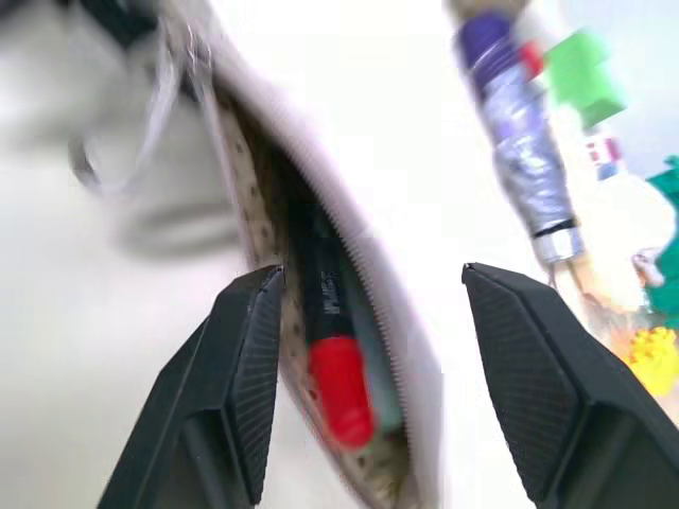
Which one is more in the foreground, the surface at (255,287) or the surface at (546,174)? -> The surface at (255,287).
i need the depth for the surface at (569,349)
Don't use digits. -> Six centimetres.
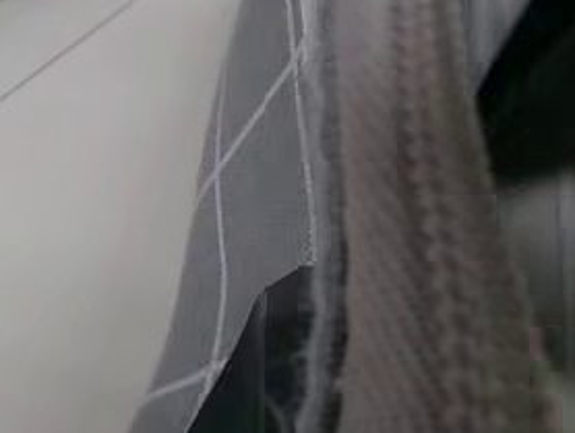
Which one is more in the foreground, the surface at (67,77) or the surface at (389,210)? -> The surface at (389,210).
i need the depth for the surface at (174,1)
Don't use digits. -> Thirty centimetres.
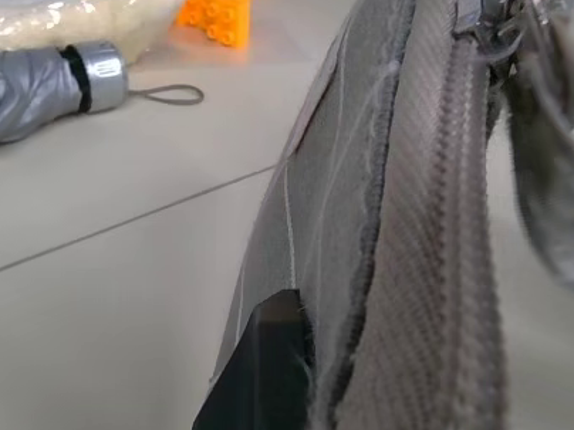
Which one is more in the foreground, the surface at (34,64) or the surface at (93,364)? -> The surface at (93,364).
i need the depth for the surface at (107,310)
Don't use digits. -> Twenty-one centimetres.
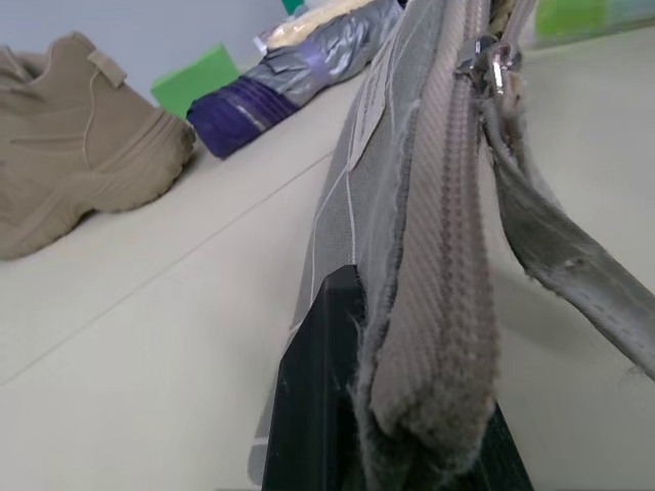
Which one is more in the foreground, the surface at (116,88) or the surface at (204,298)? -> The surface at (204,298).
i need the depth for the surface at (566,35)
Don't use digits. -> Twenty-four centimetres.
